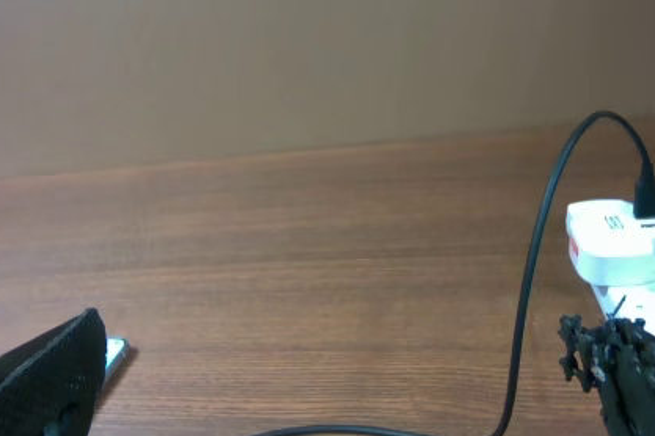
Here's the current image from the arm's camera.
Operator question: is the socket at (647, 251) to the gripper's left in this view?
No

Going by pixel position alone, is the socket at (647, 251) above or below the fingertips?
Above

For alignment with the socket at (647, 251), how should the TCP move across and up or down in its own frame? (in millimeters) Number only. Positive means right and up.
[178, -109]

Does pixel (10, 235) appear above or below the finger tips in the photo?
Above

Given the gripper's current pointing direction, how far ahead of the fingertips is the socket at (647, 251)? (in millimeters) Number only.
184

